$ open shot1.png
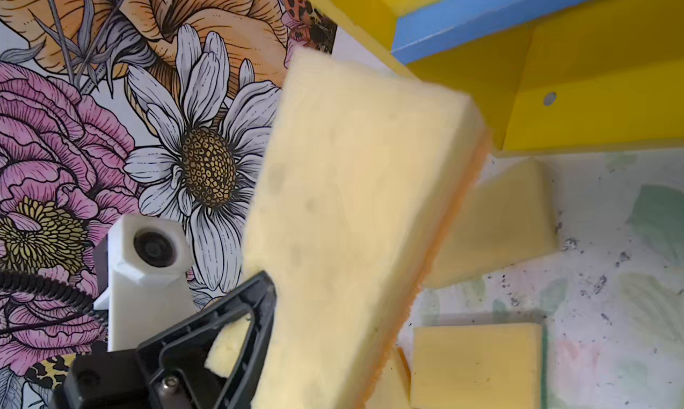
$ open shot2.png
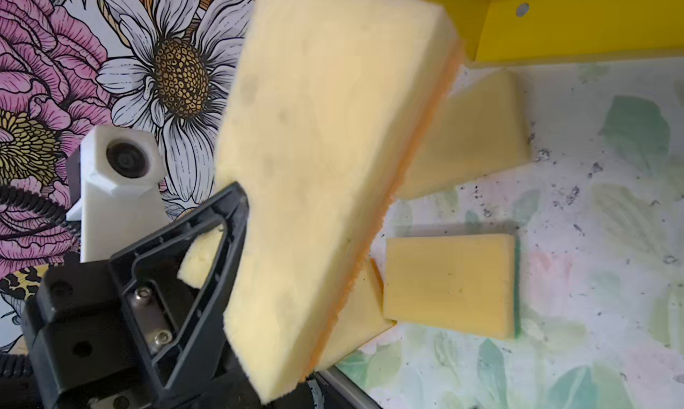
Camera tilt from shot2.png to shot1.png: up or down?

up

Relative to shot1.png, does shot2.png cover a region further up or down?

down

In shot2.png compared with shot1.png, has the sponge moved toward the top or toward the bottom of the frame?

toward the top

